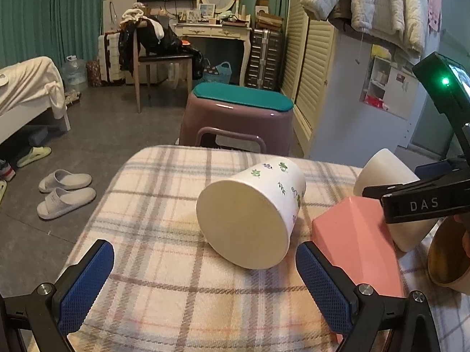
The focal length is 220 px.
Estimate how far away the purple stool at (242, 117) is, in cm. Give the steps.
Physical size ≈ 31.4 cm
Endpoints: (184, 112), (292, 123)
Apparent size = √((292 - 184)² + (123 - 112)²) = 109 px
Depth = focal length × physical size / apparent size = 220 × 31.4 / 109 = 63.4 cm
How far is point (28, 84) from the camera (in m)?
0.898
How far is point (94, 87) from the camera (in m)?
2.288
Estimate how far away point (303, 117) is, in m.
1.457
